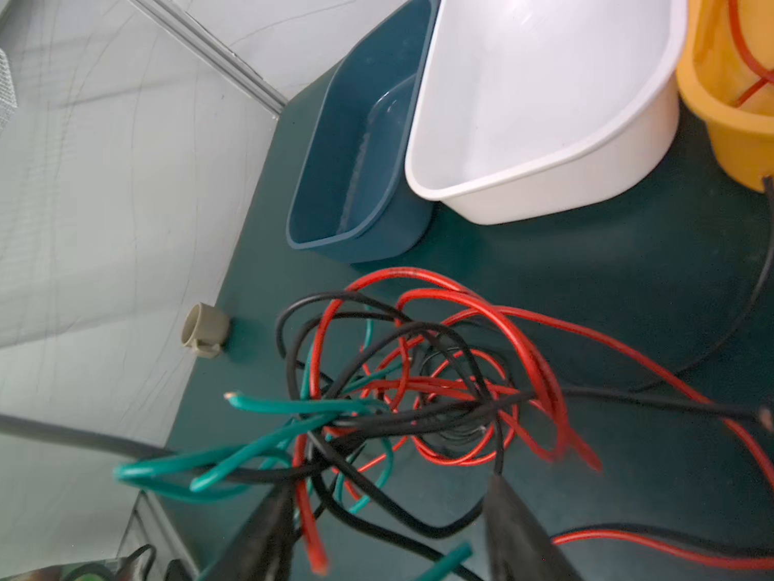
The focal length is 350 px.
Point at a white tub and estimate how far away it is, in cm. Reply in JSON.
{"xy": [545, 116], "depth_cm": 26.3}
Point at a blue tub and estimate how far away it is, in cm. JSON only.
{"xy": [367, 228], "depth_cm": 27.2}
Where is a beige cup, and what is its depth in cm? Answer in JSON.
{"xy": [206, 324], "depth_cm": 51.9}
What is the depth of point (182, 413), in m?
0.58
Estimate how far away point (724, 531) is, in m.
0.14
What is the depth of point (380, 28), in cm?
37.4
